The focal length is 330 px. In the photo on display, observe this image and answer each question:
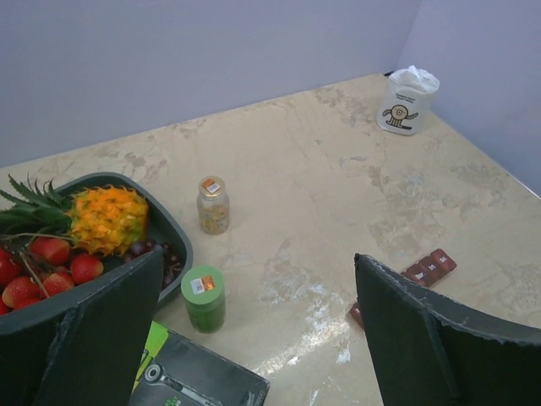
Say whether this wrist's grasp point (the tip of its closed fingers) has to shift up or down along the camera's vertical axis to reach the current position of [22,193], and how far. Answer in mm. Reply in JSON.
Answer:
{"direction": "up", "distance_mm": 41}

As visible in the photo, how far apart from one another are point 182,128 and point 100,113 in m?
0.157

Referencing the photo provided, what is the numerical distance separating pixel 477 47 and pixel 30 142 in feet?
3.086

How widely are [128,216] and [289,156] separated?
0.344 m

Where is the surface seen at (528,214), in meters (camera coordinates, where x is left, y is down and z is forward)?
(-0.501, 0.017, 0.645)

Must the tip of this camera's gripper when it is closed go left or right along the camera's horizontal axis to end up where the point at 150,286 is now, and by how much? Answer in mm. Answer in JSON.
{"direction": "left", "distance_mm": 42}

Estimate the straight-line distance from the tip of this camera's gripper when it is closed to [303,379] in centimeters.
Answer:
34.4

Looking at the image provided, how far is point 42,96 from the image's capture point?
21.39 inches

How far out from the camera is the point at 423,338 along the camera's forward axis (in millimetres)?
82

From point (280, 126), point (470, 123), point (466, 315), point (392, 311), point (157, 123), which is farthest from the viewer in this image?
point (470, 123)

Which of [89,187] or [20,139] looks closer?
[89,187]

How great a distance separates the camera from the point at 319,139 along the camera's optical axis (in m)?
0.721

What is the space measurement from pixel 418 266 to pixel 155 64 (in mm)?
578

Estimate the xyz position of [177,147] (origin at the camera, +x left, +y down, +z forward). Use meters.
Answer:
(0.198, -0.117, 0.666)

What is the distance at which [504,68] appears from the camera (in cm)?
70.2

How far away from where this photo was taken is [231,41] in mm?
641

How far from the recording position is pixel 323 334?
46.3 cm

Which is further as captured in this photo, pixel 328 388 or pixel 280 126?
pixel 280 126

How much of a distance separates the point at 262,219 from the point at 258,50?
367 millimetres

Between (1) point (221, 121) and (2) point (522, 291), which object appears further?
(1) point (221, 121)

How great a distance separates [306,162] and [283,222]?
16.0 cm

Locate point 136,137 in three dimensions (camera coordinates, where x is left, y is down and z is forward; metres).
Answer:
(0.286, -0.140, 0.672)

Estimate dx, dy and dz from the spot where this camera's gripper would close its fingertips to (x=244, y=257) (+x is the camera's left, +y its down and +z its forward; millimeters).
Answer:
(42, 58, 378)

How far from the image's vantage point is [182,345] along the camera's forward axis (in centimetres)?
38.6

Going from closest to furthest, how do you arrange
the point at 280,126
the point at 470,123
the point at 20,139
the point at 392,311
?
the point at 392,311
the point at 20,139
the point at 280,126
the point at 470,123

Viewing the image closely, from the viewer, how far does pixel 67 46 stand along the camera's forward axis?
0.508m

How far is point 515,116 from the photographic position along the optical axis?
27.99 inches
